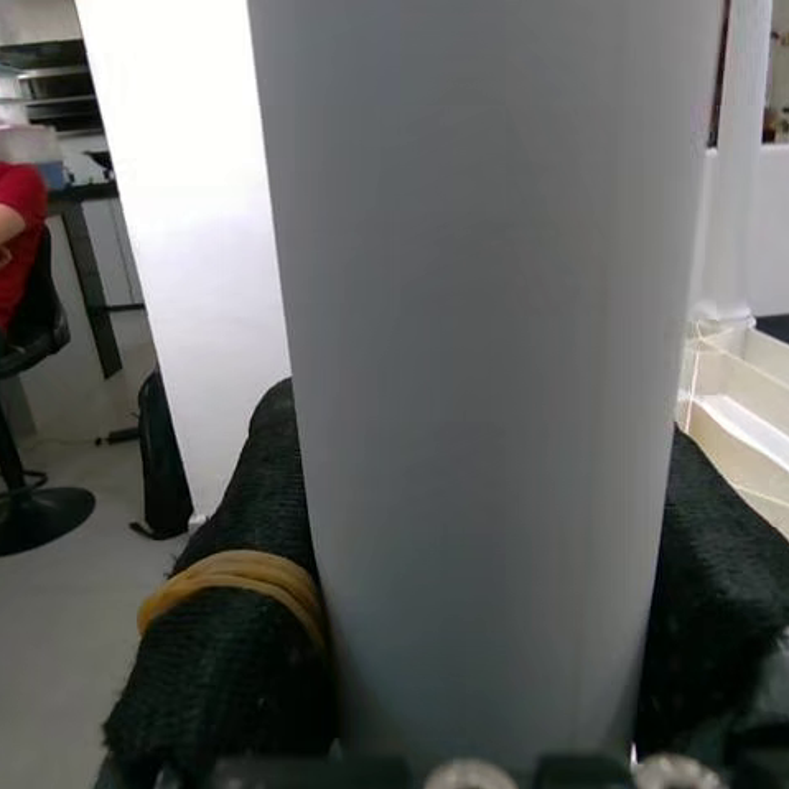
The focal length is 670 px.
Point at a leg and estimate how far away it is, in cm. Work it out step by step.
Location: (485, 361)
Edge pixels: (295, 385), (677, 385)
Size in pixels = 677 − 295 = 382 px
Actual size ≈ 3.4 cm
Depth = focal length × actual size ÷ size in pixels = 670 × 3.4 ÷ 382 = 6.0 cm
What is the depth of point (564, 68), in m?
0.051
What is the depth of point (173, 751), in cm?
5.6
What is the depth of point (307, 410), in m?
0.058
